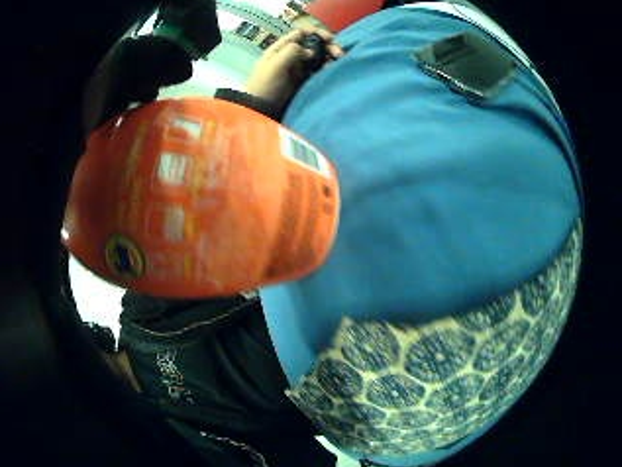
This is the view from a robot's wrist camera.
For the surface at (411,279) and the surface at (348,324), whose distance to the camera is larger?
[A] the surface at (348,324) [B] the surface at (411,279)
A
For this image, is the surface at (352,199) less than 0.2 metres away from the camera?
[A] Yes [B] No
A
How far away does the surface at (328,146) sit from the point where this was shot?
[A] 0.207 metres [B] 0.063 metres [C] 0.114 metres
C
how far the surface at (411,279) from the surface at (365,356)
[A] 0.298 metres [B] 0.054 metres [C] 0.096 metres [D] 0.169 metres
B
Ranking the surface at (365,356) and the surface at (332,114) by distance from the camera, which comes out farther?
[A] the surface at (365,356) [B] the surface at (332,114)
B
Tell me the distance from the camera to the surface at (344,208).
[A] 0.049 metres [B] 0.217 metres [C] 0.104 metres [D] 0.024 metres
C
